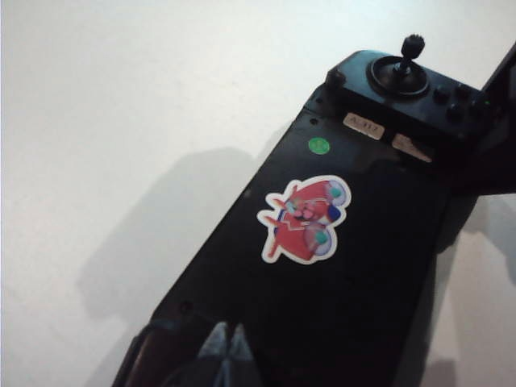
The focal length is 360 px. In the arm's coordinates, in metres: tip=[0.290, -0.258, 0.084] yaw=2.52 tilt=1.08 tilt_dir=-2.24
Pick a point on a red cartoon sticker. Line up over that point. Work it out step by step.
Red cartoon sticker: pixel (305, 219)
Spot straight below the gripper: (225, 370)
Gap right in the picture ~ 0.028 m
Gap up in the picture ~ 0.052 m
Picture right, in the arm's axes = (cos(yaw), sin(yaw)) = (cos(2.52), sin(2.52)) = (-0.813, 0.582)
Picture up, in the arm's axes = (-sin(yaw), cos(yaw)) = (-0.582, -0.813)
Move = gap right * picture right + gap up * picture up = 0.028 * (-0.813, 0.582) + 0.052 * (-0.582, -0.813) = (-0.053, -0.026) m
New position = tip + move = (0.290, -0.258) + (-0.053, -0.026) = (0.237, -0.284) m
Distance to move = sqrt((-0.053)**2 + (-0.026)**2) = 0.059 m
Lined up to begin with (within 0.02 m)? 0.059 >= 0.02, so no
